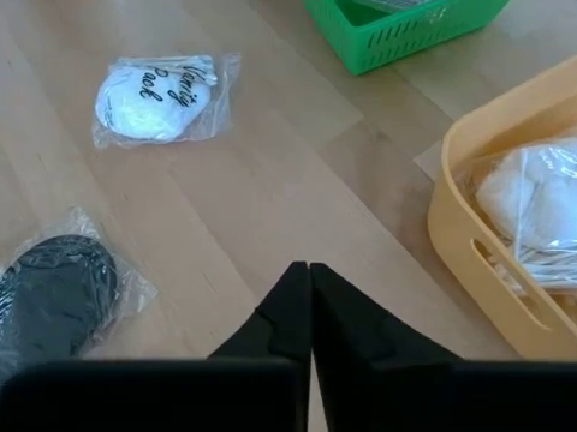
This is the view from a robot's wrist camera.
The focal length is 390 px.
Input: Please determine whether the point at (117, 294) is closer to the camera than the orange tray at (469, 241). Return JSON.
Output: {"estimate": false}
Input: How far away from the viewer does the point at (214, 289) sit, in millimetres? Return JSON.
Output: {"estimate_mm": 242}
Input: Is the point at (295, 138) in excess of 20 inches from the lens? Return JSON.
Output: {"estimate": false}
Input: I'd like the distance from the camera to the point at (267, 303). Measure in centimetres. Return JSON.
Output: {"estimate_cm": 7.8}
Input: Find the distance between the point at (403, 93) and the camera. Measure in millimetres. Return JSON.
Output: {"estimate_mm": 297}
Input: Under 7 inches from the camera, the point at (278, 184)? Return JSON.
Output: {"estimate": false}
